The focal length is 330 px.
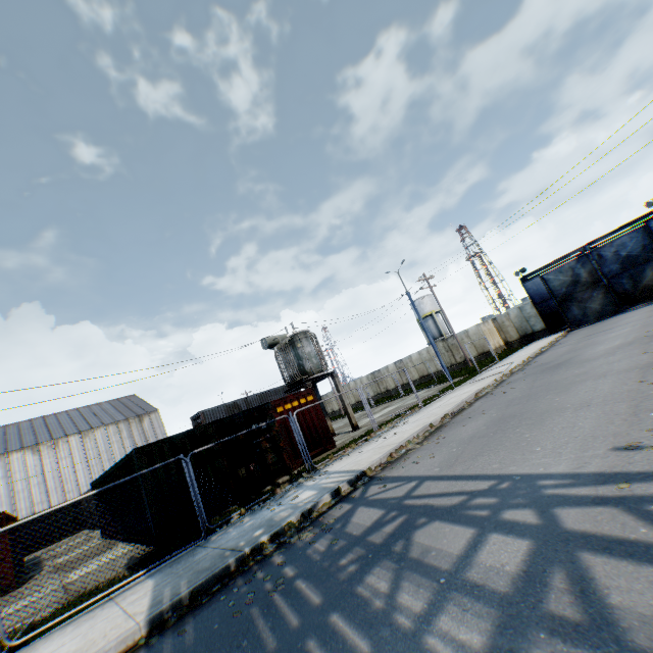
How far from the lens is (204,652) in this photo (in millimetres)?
3943

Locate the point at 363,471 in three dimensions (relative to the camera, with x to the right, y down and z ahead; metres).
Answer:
(1.01, 3.92, 8.81)

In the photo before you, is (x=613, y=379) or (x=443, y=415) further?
(x=443, y=415)

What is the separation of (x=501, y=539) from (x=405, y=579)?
1190 millimetres

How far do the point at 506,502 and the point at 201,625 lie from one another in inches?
181

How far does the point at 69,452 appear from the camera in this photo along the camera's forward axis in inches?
1690

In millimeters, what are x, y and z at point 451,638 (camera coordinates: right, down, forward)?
(1039, 2590, 2713)

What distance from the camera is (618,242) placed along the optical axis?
26.7 m

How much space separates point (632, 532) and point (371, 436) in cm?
1069

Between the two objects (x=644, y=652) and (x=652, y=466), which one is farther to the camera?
(x=652, y=466)

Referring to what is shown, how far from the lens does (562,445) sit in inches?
220

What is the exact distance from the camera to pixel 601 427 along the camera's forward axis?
568cm

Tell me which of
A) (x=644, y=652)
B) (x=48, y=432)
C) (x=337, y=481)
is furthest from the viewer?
(x=48, y=432)

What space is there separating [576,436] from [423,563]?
12.6 ft

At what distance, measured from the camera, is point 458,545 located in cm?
397

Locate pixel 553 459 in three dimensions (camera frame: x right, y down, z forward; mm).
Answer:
(3615, 2120, 5199)

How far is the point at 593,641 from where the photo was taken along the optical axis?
2.23 metres

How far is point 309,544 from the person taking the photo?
231 inches

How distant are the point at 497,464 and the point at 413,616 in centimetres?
362

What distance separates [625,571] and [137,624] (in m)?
6.37

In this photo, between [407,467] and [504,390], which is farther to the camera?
[504,390]

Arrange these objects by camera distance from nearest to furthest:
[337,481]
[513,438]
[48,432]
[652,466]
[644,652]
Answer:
[644,652], [652,466], [513,438], [337,481], [48,432]

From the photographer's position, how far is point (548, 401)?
875 cm
